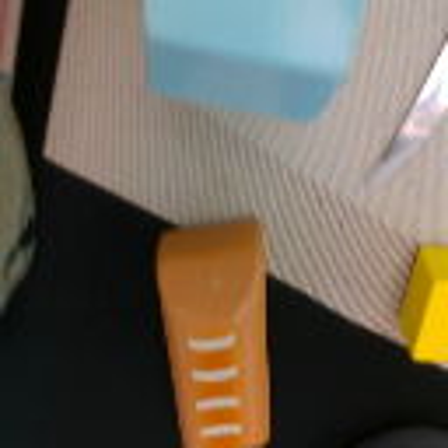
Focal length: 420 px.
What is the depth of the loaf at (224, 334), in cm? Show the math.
Real size ≈ 4.4 cm
Opposite edges: (167, 336), (265, 333)
Size in pixels = √((265 - 167)² + (336 - 333)²) = 98 px
Depth = focal length · real size / size in pixels = 420 · 4.4 / 98 = 18.9 cm
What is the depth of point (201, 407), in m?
0.207
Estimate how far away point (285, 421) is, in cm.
23.5
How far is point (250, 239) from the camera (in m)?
0.185
